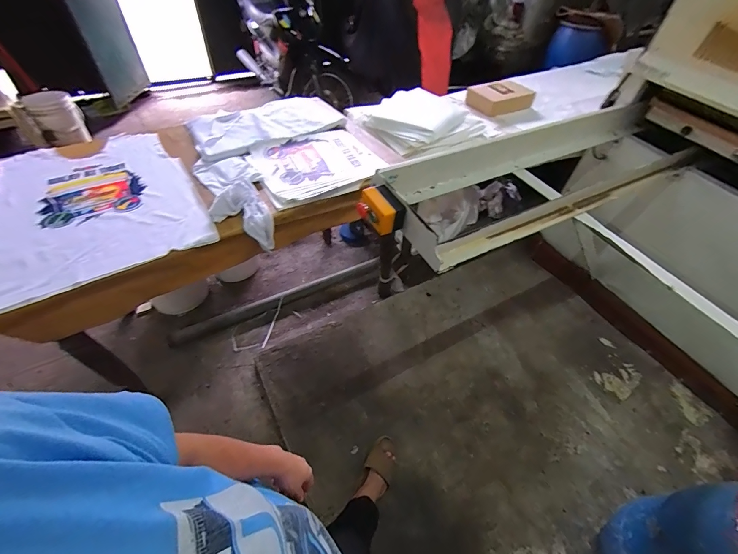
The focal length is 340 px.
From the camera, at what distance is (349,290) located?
68.64 inches

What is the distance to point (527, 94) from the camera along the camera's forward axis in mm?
1632

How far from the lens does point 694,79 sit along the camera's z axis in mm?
1103

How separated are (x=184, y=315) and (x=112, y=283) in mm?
882

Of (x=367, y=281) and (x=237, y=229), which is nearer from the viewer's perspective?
(x=237, y=229)

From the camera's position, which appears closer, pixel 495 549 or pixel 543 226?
pixel 543 226

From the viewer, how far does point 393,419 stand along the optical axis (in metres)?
1.269

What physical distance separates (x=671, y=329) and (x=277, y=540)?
1760 millimetres

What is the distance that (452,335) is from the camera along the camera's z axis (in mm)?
1543

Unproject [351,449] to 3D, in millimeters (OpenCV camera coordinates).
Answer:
(-63, 617, 1203)

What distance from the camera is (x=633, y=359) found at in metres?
1.502

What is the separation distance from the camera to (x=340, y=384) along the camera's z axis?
4.406ft

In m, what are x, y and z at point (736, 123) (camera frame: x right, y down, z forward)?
(1.231, -0.513, 1.124)

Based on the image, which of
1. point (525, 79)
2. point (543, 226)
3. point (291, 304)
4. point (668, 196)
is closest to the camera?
point (543, 226)

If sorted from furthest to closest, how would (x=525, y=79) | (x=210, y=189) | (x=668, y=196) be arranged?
(x=525, y=79), (x=668, y=196), (x=210, y=189)

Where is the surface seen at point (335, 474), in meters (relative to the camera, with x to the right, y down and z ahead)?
(-0.116, 0.683, 1.157)

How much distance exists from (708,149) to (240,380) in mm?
1988

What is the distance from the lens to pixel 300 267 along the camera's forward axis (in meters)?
1.906

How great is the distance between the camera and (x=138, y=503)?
0.605 ft

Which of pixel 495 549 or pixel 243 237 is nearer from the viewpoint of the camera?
pixel 243 237

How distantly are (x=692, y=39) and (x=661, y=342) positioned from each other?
3.828 ft

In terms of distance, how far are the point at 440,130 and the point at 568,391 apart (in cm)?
117.8

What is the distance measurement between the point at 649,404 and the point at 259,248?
170.4 centimetres
